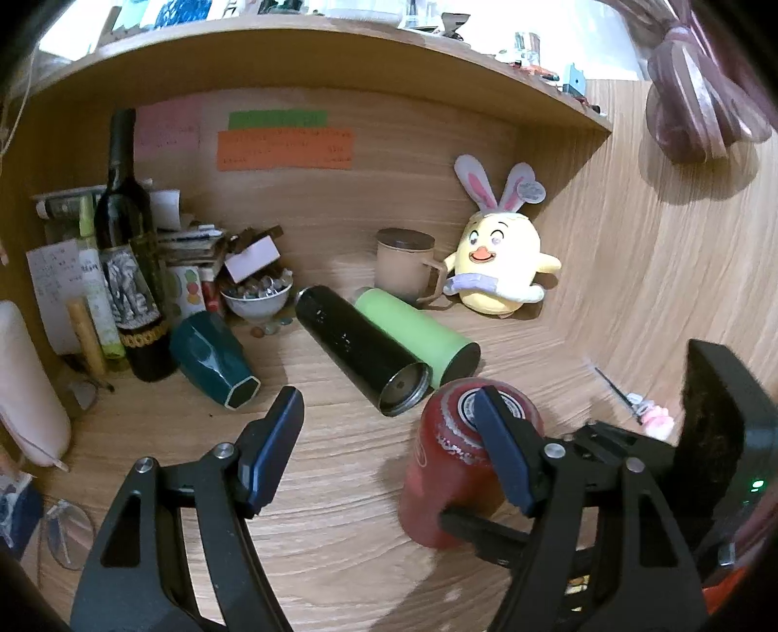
Input: For a viewer looking at a mirror reflection of this photo, which item sits on the right-hand side, the wine bottle located at x=139, y=297 or the black tumbler located at x=393, y=378?
Output: the wine bottle
Input: Counting the wine bottle located at x=139, y=297 and the black tumbler located at x=393, y=378, how many lie further left in the image than the black tumbler located at x=393, y=378: none or one?
Output: one
